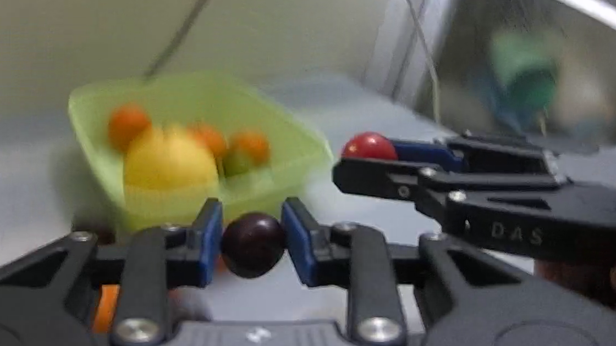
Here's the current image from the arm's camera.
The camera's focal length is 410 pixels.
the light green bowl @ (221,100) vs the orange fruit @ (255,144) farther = light green bowl
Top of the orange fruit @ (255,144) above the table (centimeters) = 3.6
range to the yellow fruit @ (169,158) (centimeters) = 26.4
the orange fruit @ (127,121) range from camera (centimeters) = 34.1
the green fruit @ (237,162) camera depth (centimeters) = 34.2
